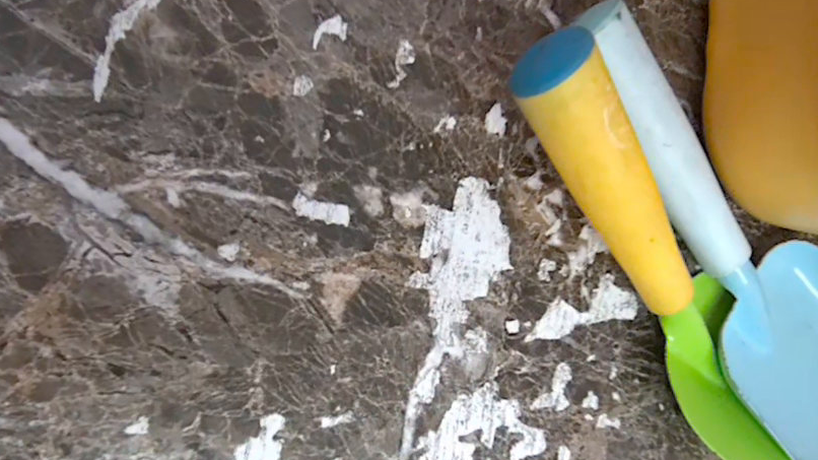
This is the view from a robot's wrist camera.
<question>After a left-right flip of the image, is the yellow handle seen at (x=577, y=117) to the right or left of the pale blue shovel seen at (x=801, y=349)?</question>
<answer>right</answer>
<question>Suppose the pale blue shovel gets towed away from the yellow handle. Which side of the pale blue shovel is at the front, left or right?</question>
<answer>right</answer>
<question>Picture a shutter sliding down over the image from the top. Which gets covered first: the pale blue shovel or the yellow handle?</question>
<answer>the yellow handle</answer>
